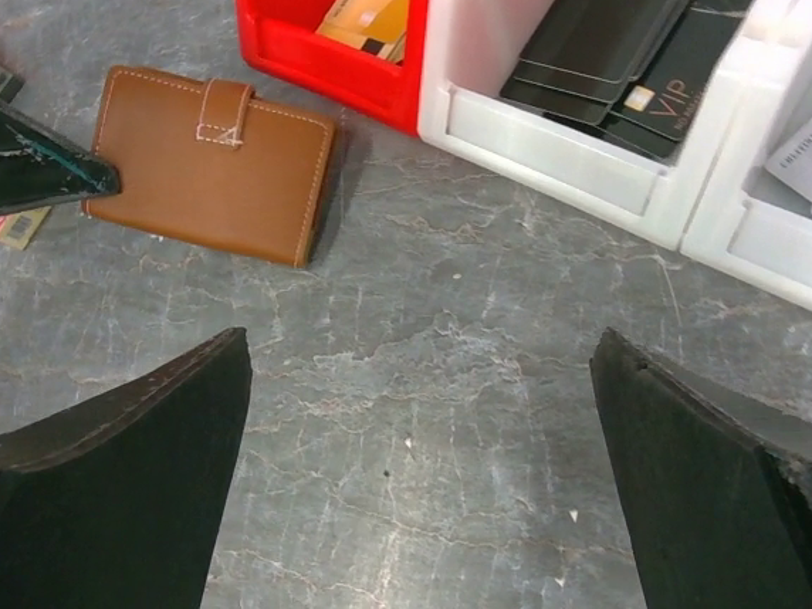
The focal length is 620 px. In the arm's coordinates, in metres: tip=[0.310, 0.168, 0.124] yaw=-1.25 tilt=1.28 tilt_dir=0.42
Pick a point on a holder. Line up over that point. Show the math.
Holder: pixel (212, 162)
Where the gripper would land: (510, 409)
Gap right in the image ≈ -0.125 m
Gap up in the image ≈ 0.111 m
Image right, in the arm's axes = (cos(yaw), sin(yaw)) = (cos(-1.25), sin(-1.25)) = (0.315, -0.949)
Image up, in the arm's axes = (-sin(yaw), cos(yaw)) = (0.949, 0.315)
Move = gap right * image right + gap up * image up = -0.125 * (0.315, -0.949) + 0.111 * (0.949, 0.315) = (0.066, 0.154) m
Goal = tip + move = (0.310, 0.168) + (0.066, 0.154) = (0.376, 0.322) m
Length of the move = sqrt(0.066^2 + 0.154^2) = 0.168 m
Lined up already (within 0.02 m)? 0.168 >= 0.02, so no
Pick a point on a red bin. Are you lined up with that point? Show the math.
Red bin: pixel (298, 13)
Where the gripper would land: (510, 409)
Gap right in the image ≈ -0.099 m
Gap up in the image ≈ 0.211 m
Image right, in the arm's axes = (cos(yaw), sin(yaw)) = (cos(-1.25), sin(-1.25)) = (0.315, -0.949)
Image up, in the arm's axes = (-sin(yaw), cos(yaw)) = (0.949, 0.315)
Move = gap right * image right + gap up * image up = -0.099 * (0.315, -0.949) + 0.211 * (0.949, 0.315) = (0.169, 0.160) m
Goal = tip + move = (0.310, 0.168) + (0.169, 0.160) = (0.479, 0.328) m
Length of the move = sqrt(0.169^2 + 0.160^2) = 0.233 m
Lined up (within 0.02 m)? 0.233 >= 0.02, so no
